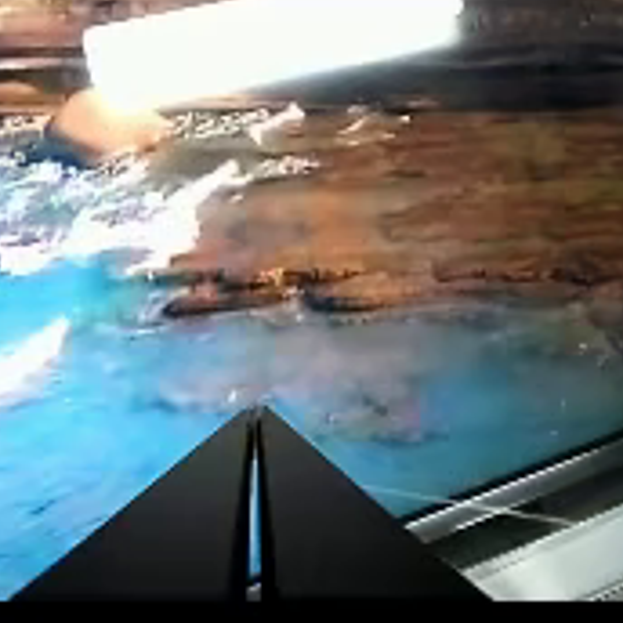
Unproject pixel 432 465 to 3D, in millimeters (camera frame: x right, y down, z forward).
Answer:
(56, 71, 406)

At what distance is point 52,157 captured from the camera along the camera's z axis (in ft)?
1.132

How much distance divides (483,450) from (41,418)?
7.97 inches

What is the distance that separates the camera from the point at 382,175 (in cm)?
39.1

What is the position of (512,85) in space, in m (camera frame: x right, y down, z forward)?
(0.093, -0.105, 0.410)

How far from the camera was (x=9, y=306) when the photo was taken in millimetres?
342

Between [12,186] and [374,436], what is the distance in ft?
0.625

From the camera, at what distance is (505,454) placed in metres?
0.418

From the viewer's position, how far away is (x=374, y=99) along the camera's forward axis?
389mm

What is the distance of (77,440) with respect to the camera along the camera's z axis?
1.158ft

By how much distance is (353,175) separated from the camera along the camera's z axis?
387mm

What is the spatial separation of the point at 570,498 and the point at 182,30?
28.1cm

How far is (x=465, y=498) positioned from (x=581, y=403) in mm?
74

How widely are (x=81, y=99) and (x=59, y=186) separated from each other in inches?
1.45

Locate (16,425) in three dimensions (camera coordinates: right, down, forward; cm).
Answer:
(-11.9, 4.6, 34.5)

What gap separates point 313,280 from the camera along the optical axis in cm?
38.3

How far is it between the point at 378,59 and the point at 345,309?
0.367ft

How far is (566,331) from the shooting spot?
0.423m
